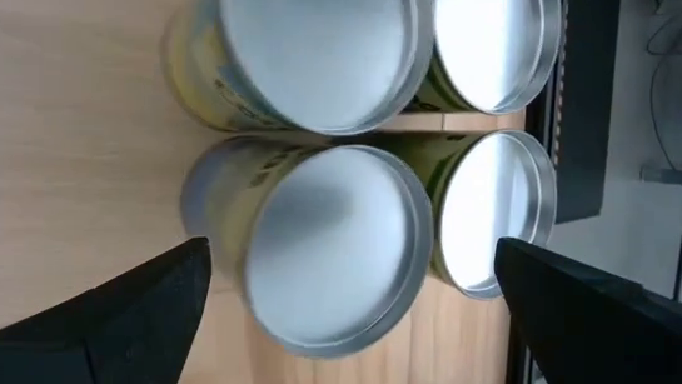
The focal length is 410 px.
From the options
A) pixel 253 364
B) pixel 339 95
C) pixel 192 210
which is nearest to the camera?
pixel 339 95

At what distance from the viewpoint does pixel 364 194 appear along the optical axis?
0.425 feet

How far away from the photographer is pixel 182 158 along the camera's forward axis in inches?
7.51

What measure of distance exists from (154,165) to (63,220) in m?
0.04

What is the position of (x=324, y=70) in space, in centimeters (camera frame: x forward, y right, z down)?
(11.6, -0.5, -3.5)

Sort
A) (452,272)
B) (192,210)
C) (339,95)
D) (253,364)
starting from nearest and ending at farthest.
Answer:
1. (339,95)
2. (452,272)
3. (192,210)
4. (253,364)

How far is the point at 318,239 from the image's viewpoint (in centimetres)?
12.3

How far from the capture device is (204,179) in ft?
0.56

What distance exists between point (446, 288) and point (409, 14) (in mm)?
285

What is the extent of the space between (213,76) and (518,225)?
0.14 m

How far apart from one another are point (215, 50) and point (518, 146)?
121 millimetres

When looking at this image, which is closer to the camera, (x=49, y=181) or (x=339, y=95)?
(x=339, y=95)

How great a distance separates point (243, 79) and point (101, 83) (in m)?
0.10

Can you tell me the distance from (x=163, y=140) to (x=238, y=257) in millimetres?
96

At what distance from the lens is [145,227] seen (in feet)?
0.61

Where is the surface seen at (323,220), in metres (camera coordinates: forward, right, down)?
(0.123, -0.005, 0.009)

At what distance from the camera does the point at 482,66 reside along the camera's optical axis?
5.84 inches

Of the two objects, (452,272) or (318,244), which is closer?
(318,244)

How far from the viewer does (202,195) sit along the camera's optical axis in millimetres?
166

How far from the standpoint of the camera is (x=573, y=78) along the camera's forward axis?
413mm

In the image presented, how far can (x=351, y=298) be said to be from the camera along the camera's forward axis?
0.13 metres

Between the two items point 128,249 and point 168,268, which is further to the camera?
point 128,249

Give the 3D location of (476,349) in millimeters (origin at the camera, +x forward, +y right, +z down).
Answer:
(399, 130, 152)
